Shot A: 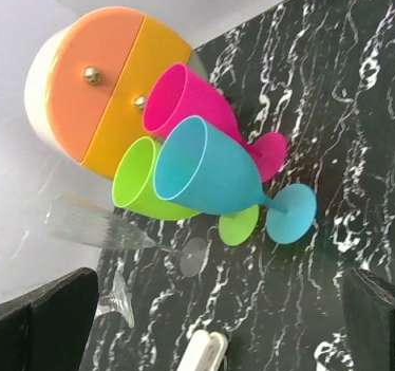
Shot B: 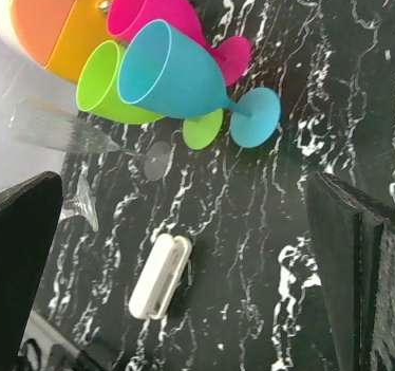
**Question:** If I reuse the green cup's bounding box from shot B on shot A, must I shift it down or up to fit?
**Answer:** Down

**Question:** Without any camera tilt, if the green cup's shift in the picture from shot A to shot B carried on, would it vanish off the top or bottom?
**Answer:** Top

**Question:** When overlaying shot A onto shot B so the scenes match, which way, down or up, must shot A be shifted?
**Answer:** Up

